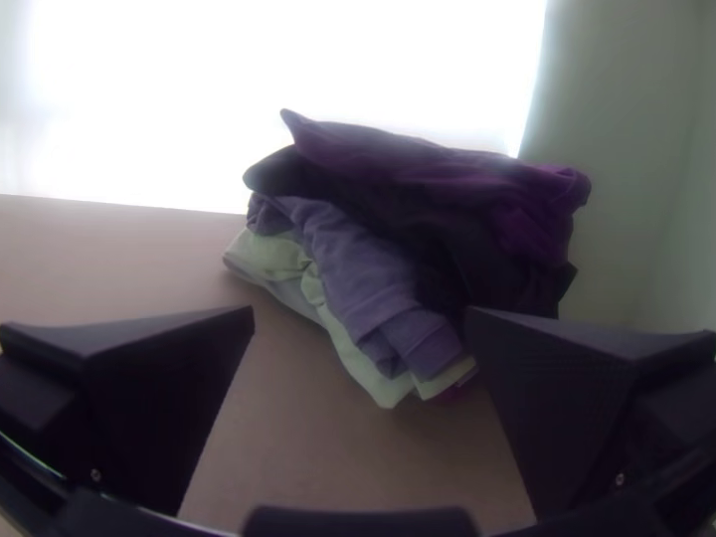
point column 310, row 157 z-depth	256mm
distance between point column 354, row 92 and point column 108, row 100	526mm
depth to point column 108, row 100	502mm
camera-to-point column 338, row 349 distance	267mm
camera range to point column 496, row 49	602mm
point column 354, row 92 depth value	613mm
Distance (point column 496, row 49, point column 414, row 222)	654mm
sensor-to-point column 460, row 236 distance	209mm
